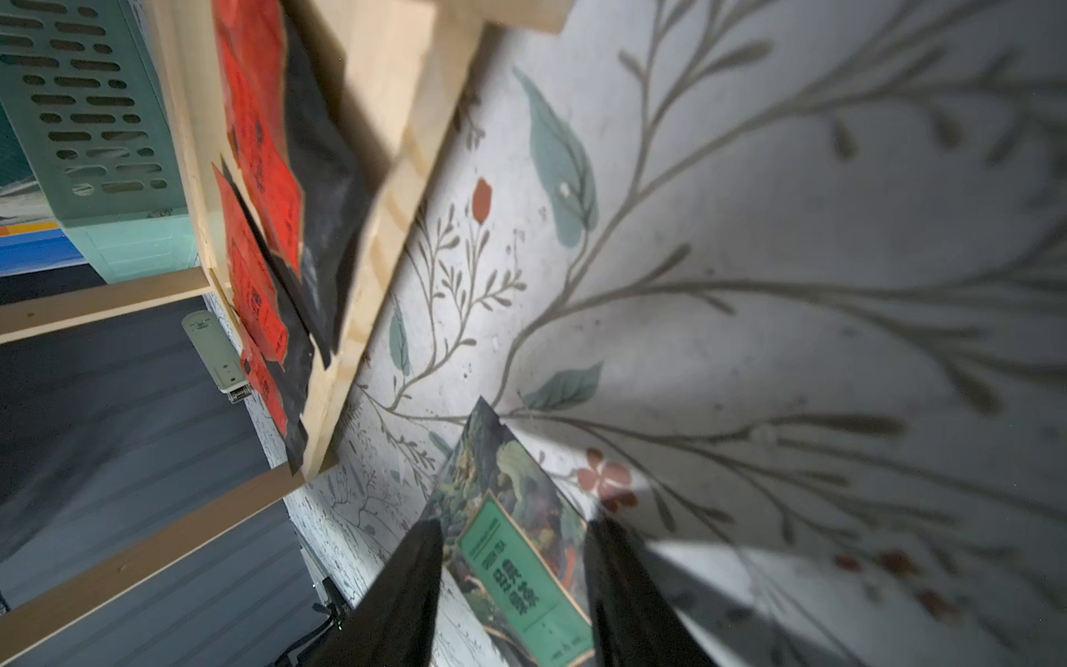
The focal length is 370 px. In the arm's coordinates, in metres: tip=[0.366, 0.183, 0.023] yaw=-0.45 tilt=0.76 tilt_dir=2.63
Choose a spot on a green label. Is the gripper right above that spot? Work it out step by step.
Green label: pixel (546, 619)
Where the gripper would land: (550, 509)
Gap right in the picture ≈ 0.004 m
Gap up in the picture ≈ -0.037 m
Picture right, in the arm's axes = (cos(yaw), sin(yaw)) = (cos(-0.45), sin(-0.45)) = (0.900, -0.435)
Picture up, in the arm's axes = (-sin(yaw), cos(yaw)) = (0.435, 0.900)
Move = gap right · picture right + gap up · picture up = 0.004 · (0.900, -0.435) + (-0.037) · (0.435, 0.900) = (-0.012, -0.035) m
New position = tip + move = (0.366, 0.183) + (-0.012, -0.035) = (0.354, 0.148) m
Distance to move = √((-0.012)² + (-0.035)²) = 0.037 m
Lined up (within 0.02 m)? 0.037 ≥ 0.02, so no
